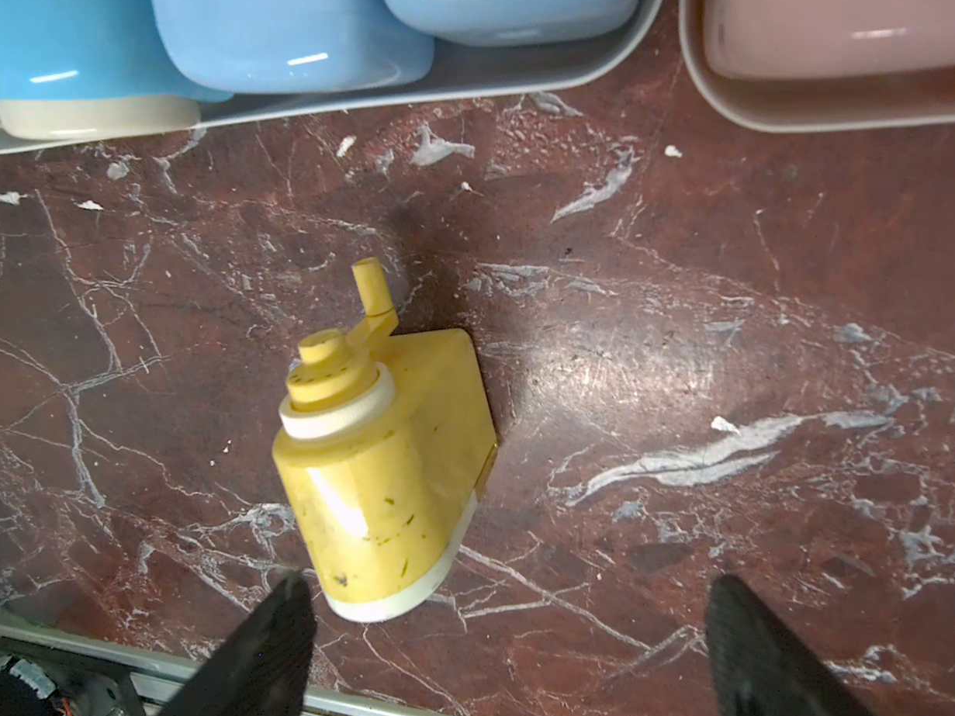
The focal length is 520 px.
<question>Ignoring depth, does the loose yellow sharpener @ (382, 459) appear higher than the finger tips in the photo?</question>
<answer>Yes.</answer>
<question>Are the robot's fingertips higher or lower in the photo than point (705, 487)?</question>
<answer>Lower.</answer>
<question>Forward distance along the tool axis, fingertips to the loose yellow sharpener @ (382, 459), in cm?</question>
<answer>5.6 centimeters.</answer>
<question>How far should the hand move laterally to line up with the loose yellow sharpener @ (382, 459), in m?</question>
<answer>Left by 0.038 meters.</answer>
